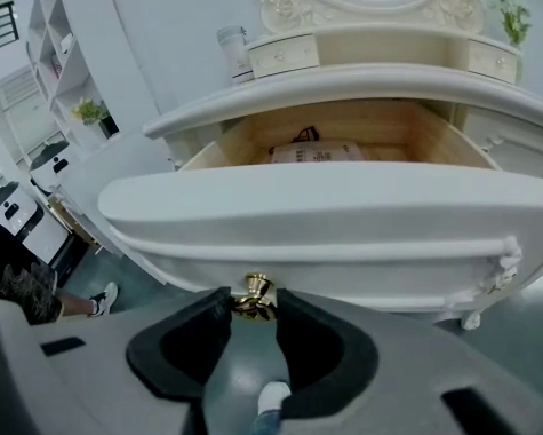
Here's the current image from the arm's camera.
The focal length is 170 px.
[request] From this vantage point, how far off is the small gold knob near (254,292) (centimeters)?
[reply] 11.1 centimeters
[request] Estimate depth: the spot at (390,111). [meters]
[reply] 0.232 meters
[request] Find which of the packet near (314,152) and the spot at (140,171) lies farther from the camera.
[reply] the spot at (140,171)
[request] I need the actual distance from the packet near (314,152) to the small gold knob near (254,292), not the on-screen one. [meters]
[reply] 0.245 meters
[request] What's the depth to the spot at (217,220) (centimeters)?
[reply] 9.1 centimeters
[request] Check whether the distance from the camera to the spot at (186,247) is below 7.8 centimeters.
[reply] no
